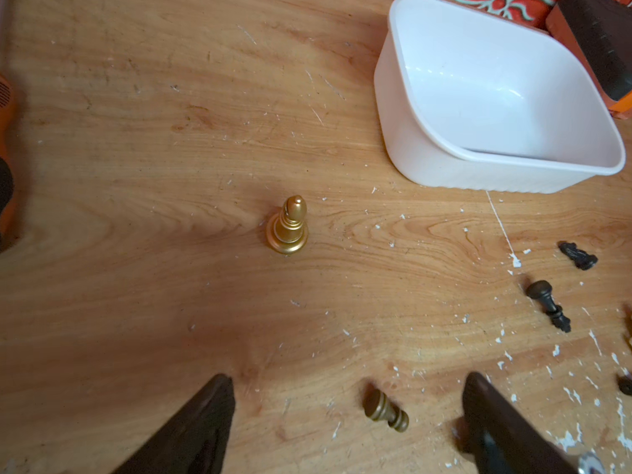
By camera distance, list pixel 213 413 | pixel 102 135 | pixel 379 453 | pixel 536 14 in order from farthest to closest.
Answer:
1. pixel 536 14
2. pixel 102 135
3. pixel 379 453
4. pixel 213 413

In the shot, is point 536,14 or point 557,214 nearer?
point 557,214

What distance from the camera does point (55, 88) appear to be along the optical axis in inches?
8.06

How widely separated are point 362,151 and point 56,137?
0.689ft

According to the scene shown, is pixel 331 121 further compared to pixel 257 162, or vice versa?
pixel 331 121

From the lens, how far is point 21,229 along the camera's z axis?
17.4cm

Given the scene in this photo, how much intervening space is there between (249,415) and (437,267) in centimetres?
16.4

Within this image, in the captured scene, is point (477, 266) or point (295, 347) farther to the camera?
point (477, 266)

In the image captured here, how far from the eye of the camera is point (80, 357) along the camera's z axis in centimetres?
16.1

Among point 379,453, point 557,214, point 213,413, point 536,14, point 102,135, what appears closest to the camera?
point 213,413

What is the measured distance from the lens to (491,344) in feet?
0.69

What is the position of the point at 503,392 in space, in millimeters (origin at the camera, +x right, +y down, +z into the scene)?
(142, 109, 201)

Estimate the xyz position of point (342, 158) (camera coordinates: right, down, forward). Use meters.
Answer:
(0.024, -0.064, 0.239)

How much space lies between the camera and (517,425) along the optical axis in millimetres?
67

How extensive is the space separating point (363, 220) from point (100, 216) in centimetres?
17.1

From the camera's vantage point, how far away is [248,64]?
0.25 meters

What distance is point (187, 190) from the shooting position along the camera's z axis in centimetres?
20.1

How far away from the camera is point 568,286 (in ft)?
0.82

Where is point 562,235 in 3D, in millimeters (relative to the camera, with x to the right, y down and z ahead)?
(261, -1, 270)

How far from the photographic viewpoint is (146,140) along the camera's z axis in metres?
0.21

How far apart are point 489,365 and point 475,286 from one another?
0.06 m

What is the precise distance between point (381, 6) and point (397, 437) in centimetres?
40.5

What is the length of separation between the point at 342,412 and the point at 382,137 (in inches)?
8.23
